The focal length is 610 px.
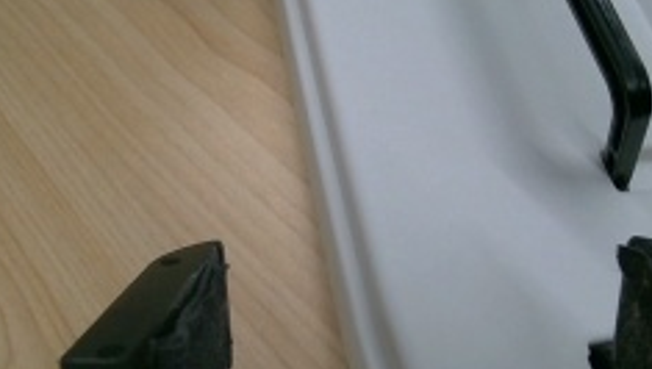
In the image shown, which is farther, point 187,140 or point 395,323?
point 187,140

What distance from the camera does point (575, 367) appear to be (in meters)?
0.147

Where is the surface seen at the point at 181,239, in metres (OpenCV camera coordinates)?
(-0.042, 0.017, 0.181)

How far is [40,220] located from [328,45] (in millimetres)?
100

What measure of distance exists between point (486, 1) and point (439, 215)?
93 mm

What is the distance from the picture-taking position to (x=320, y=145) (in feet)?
0.607

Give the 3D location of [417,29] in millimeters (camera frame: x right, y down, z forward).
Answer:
(31, -51, 203)

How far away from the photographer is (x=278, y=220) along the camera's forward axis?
0.189 metres

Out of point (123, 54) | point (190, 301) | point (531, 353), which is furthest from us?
point (123, 54)

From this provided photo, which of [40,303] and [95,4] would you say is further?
[95,4]

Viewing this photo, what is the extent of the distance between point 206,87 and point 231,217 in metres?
0.051

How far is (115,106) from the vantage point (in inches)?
7.97

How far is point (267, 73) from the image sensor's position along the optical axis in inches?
8.62

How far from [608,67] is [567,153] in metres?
0.035

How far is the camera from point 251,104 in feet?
0.693

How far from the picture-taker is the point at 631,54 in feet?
0.500

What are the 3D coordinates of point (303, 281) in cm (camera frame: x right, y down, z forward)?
(-0.6, 2.9, 18.0)

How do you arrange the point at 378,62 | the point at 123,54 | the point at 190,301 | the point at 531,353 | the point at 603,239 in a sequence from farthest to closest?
the point at 123,54, the point at 378,62, the point at 603,239, the point at 531,353, the point at 190,301

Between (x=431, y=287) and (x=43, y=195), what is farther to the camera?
(x=43, y=195)

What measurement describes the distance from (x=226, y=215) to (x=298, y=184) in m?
0.025

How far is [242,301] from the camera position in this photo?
0.174m

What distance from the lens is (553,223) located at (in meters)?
0.169

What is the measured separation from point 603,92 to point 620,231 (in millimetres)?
55
